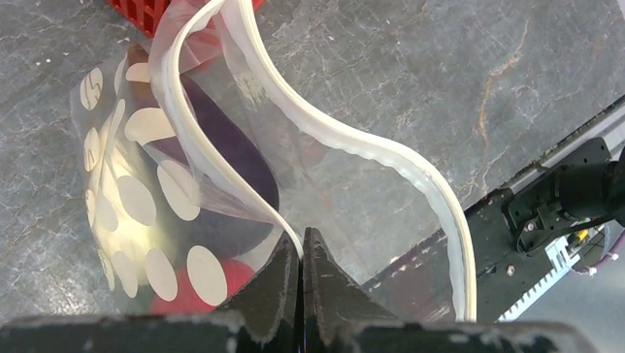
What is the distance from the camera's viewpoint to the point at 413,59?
1.486 ft

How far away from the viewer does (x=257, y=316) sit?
0.08 metres

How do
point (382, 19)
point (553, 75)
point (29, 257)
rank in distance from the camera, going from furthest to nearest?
point (553, 75) > point (382, 19) > point (29, 257)

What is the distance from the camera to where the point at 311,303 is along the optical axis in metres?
0.08

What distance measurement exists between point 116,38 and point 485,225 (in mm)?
407

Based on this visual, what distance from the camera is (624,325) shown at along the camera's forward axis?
534 mm

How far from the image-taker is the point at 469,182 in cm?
46.3

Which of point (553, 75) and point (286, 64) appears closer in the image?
point (286, 64)

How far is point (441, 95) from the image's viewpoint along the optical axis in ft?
1.51

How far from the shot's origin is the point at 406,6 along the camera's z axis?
0.46 meters

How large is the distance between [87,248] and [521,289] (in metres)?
0.44

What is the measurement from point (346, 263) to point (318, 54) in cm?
20.2

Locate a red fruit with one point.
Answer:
[238, 272]

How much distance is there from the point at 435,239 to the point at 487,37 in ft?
0.82

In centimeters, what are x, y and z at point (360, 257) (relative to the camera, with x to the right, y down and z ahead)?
(4.6, 7.8, 40.2)

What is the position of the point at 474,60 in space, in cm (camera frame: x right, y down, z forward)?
(18.6, -13.4, 48.7)

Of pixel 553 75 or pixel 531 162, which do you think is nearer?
pixel 531 162

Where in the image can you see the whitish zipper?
[406,158]

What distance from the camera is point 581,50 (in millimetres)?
565
